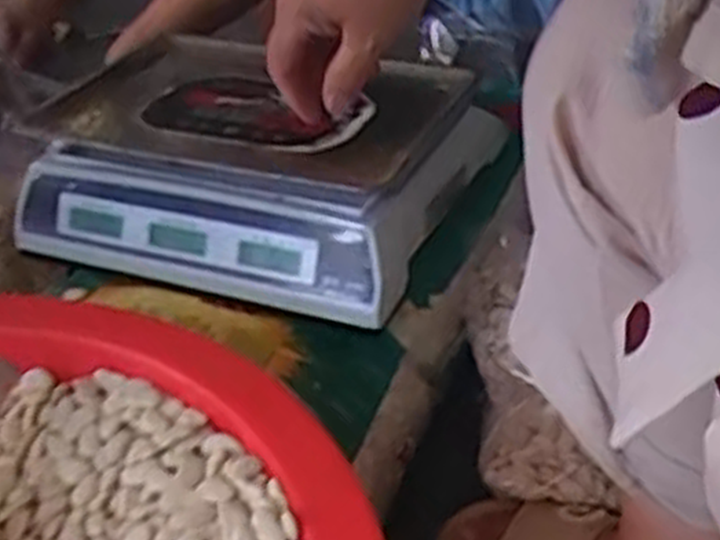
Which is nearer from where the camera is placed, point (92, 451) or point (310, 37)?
point (310, 37)

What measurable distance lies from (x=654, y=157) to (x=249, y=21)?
579mm

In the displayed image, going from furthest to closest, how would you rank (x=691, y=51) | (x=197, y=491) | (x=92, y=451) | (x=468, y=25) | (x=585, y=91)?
1. (x=468, y=25)
2. (x=92, y=451)
3. (x=197, y=491)
4. (x=585, y=91)
5. (x=691, y=51)

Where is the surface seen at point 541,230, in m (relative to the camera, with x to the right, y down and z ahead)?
(0.112, -0.024, 0.623)

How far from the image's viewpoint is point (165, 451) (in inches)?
23.18

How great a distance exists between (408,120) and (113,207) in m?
0.242

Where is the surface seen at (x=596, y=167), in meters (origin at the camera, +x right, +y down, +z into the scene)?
(0.118, -0.051, 0.504)

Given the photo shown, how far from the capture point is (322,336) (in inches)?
29.68

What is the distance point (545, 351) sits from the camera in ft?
2.054

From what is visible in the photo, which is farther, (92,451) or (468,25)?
(468,25)

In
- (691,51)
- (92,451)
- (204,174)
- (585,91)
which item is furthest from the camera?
(204,174)

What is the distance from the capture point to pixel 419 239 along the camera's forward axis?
2.584 ft

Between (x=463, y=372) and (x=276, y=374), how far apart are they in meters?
0.221

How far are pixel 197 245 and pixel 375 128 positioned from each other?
0.169 m

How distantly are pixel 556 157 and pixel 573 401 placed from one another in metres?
0.171

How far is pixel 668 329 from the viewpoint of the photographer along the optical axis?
10.54 inches

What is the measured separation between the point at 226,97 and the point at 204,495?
401mm

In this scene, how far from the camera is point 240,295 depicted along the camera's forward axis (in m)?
0.755

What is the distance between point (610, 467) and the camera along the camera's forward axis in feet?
1.991

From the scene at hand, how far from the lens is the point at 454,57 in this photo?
122.7 cm

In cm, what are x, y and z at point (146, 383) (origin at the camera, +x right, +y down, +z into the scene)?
(-13.5, 7.2, 63.2)

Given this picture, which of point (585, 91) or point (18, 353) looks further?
point (18, 353)

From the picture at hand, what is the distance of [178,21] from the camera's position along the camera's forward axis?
0.917 metres
